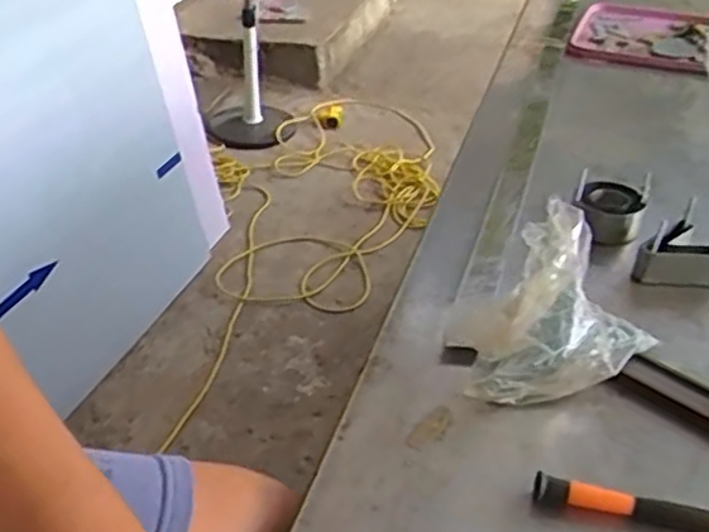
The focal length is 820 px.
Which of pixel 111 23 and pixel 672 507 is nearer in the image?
pixel 672 507

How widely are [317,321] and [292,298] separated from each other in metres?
0.096

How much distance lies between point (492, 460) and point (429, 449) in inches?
1.40

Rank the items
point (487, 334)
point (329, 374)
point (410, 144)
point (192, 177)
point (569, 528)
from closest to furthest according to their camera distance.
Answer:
point (569, 528), point (487, 334), point (329, 374), point (192, 177), point (410, 144)

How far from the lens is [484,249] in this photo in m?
0.612

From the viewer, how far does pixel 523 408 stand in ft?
1.635

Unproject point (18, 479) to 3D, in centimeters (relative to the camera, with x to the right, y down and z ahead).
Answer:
(-10.2, 6.5, 24.2)

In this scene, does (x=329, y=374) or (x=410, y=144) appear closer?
(x=329, y=374)

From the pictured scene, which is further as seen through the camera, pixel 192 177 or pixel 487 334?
pixel 192 177

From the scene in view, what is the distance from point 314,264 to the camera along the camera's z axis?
1.980 m

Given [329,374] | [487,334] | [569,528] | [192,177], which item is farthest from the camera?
[192,177]

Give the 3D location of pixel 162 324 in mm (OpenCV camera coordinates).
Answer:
(-413, 125, 1732)

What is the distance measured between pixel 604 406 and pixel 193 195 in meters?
1.488

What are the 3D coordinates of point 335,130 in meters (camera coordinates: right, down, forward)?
(-0.061, -0.422, 2.562)

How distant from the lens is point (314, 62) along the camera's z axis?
2854mm

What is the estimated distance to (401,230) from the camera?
2121 millimetres

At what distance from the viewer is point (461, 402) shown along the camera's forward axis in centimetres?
49.5

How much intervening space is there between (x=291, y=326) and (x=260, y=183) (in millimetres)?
659

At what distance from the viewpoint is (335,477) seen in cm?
44.3

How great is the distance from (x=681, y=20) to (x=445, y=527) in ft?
2.812

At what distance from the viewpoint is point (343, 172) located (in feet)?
8.058

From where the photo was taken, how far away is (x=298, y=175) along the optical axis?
2.358 m

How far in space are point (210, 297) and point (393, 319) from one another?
132.7cm
